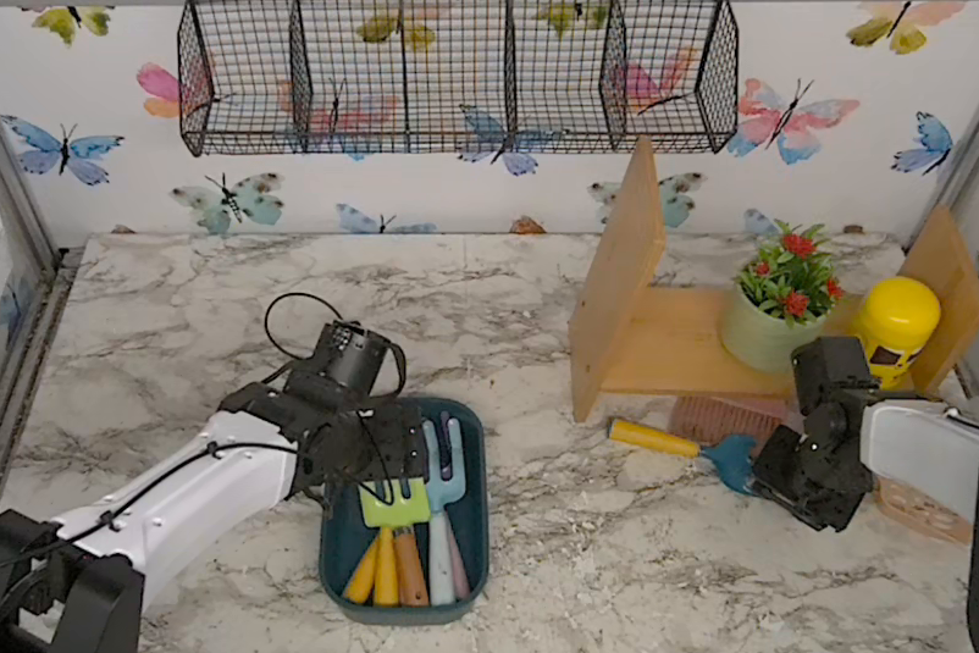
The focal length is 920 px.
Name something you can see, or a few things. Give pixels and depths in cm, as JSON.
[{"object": "teal claw rake yellow handle", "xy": [386, 548], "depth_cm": 92.0}, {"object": "teal plastic storage box", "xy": [344, 533], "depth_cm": 95.8}]
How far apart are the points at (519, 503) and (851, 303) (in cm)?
40.3
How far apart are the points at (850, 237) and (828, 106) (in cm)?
21.1
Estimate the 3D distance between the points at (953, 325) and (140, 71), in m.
0.918
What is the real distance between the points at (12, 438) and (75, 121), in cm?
38.7
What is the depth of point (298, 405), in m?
0.669
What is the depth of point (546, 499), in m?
0.998
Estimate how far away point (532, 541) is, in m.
0.969
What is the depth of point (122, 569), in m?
0.483
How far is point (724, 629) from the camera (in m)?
0.908
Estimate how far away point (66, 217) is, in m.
1.225
